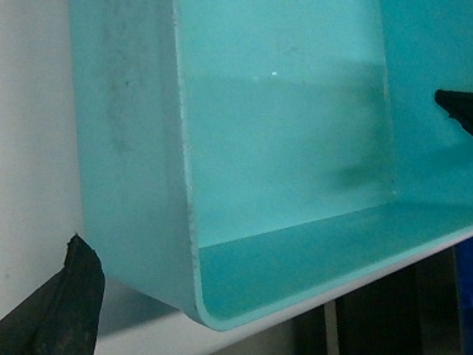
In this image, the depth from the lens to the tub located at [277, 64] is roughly 36.2 centimeters.
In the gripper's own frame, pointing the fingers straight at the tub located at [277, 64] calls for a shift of 0.6 centimeters left and 6.0 centimeters down.
